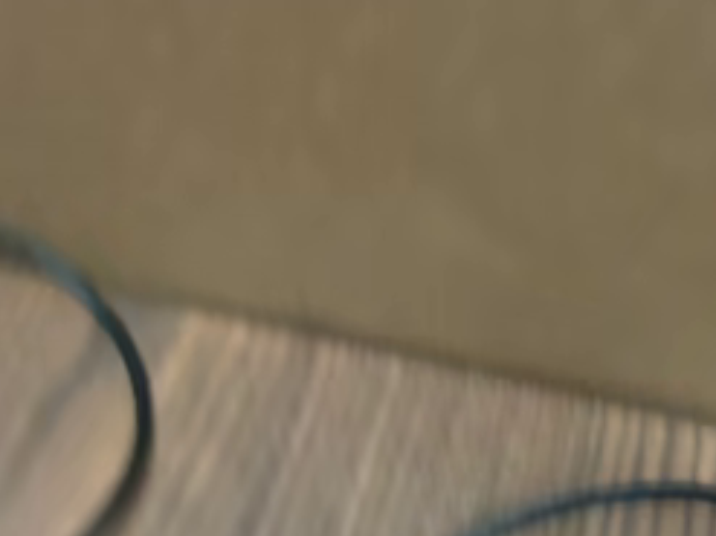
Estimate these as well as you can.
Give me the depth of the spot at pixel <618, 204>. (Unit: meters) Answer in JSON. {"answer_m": 0.208}
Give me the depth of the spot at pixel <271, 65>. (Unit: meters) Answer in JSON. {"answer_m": 0.203}
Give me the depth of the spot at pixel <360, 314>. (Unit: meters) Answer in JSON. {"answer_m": 0.284}
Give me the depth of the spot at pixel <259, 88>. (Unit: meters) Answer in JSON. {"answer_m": 0.210}
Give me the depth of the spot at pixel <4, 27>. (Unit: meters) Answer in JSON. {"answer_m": 0.217}
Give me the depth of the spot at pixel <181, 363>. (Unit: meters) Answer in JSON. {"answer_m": 0.300}
